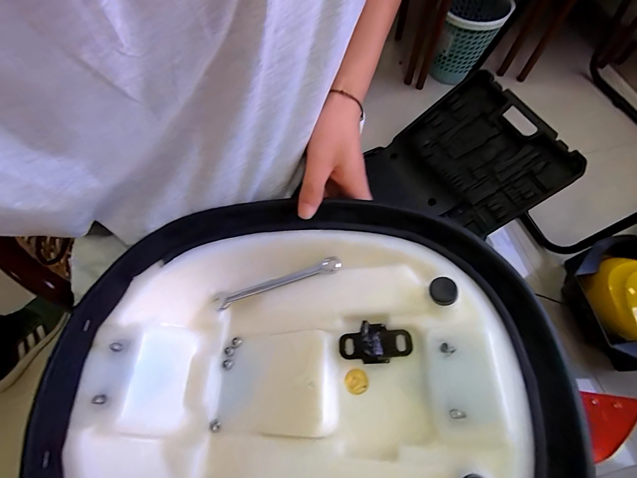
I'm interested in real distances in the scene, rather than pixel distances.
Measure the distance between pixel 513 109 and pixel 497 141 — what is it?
0.281 ft

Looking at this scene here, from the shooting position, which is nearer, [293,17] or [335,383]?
[293,17]

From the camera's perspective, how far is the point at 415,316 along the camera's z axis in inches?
10.64

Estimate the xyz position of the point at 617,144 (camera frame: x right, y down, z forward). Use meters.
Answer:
(1.069, -0.338, 1.139)

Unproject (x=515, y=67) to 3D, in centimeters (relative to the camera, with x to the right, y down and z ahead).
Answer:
(78.1, -68.2, 126.5)

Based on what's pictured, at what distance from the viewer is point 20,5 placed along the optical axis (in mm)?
142

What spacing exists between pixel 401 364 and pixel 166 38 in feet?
0.917

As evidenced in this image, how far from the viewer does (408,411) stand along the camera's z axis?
0.799 feet

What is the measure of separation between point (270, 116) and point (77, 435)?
284 mm

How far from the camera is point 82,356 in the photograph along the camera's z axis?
0.873 feet

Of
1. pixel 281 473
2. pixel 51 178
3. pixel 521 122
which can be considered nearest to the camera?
pixel 51 178

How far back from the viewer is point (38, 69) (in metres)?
0.166

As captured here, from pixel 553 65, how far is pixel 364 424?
1.585 m

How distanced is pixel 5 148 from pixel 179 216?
13.0 cm

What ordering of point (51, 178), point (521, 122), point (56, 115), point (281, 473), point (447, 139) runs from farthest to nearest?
point (447, 139)
point (521, 122)
point (281, 473)
point (51, 178)
point (56, 115)

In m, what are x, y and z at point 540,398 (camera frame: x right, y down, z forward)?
(0.157, 0.113, 0.226)

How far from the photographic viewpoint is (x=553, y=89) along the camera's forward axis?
1268 mm

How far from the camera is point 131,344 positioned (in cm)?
27.9

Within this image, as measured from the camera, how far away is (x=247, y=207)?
0.316m

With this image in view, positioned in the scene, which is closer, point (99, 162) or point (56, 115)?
point (56, 115)

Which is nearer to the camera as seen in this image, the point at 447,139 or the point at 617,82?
the point at 447,139

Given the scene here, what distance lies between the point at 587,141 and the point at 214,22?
1510 millimetres

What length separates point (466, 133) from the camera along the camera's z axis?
0.939 metres
